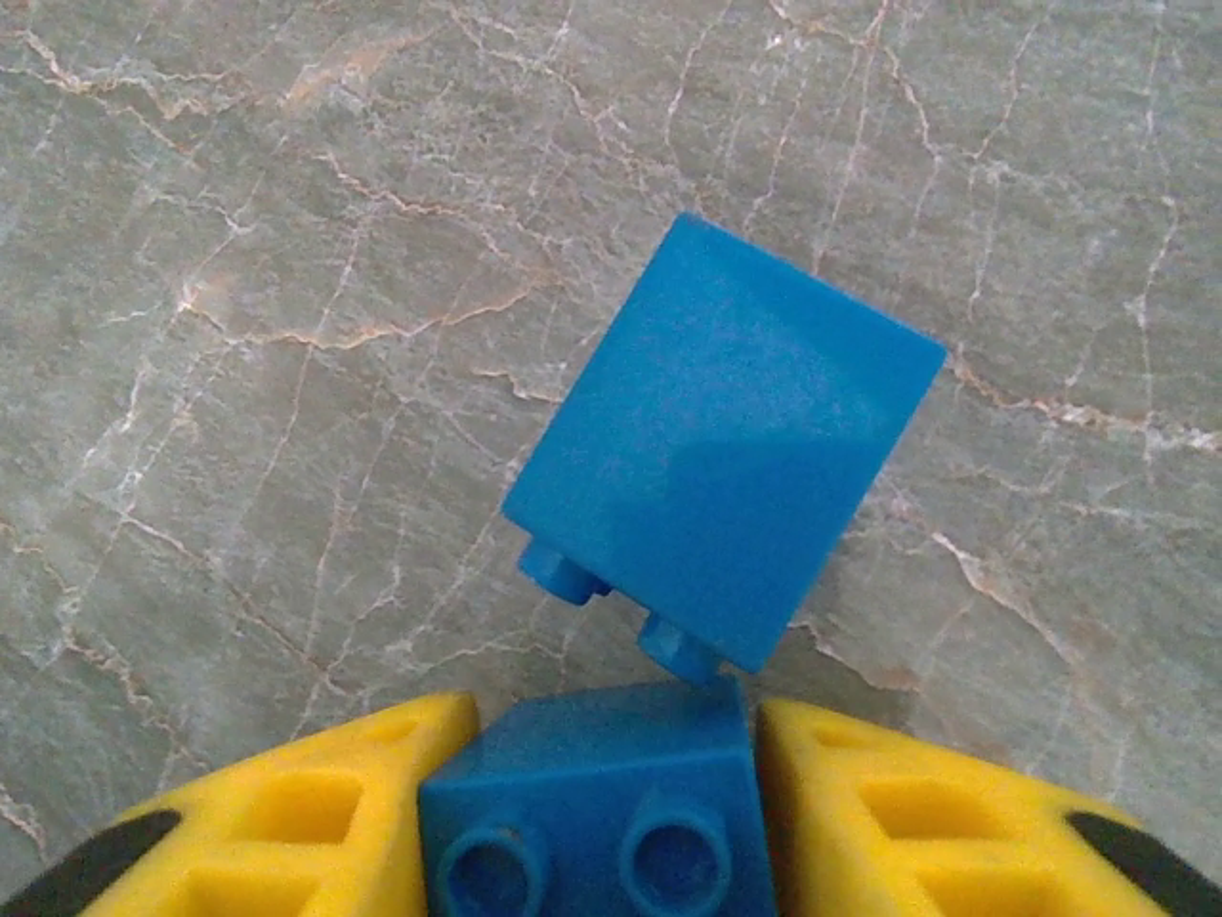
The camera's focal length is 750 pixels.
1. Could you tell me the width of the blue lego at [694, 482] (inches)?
Just about 1.2 inches.
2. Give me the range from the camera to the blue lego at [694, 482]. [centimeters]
The camera is 7.6 centimeters from the blue lego at [694, 482].
